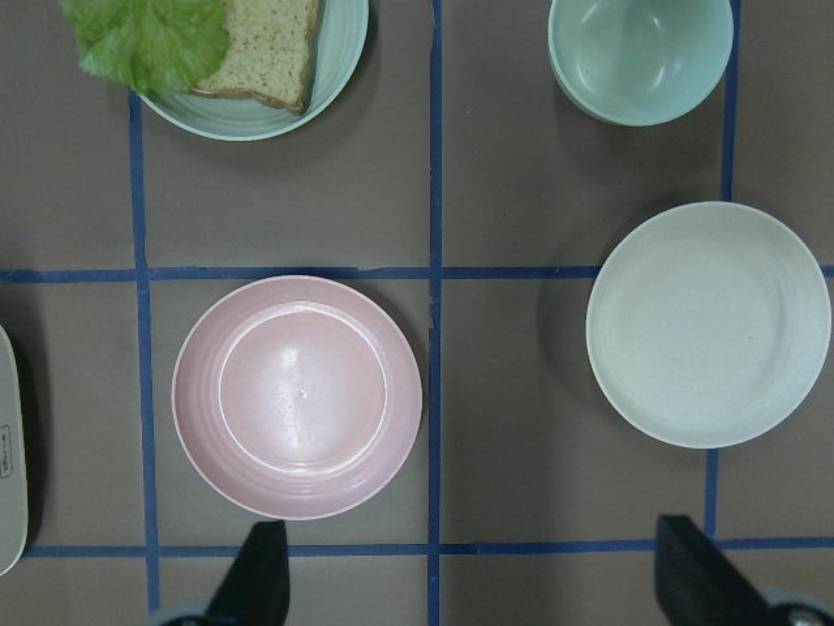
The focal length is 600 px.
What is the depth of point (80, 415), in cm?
50.9
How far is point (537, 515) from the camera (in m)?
0.52
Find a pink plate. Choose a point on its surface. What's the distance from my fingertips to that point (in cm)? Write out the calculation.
Where the fingertips would meet: pixel (467, 532), depth ≈ 16.0 cm
Pink plate: pixel (296, 395), depth ≈ 50.9 cm
Forward = object depth - fingertip depth = 50.9 - 16.0 = 34.9 cm
Right of the fingertips ≈ -11.7 cm
Down from the fingertips ≈ 1.0 cm
Total distance = √(forward² + right² + down²) = √(34.9² + (-11.7)² + 1.0²) = 36.8 cm
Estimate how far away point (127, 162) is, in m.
0.49
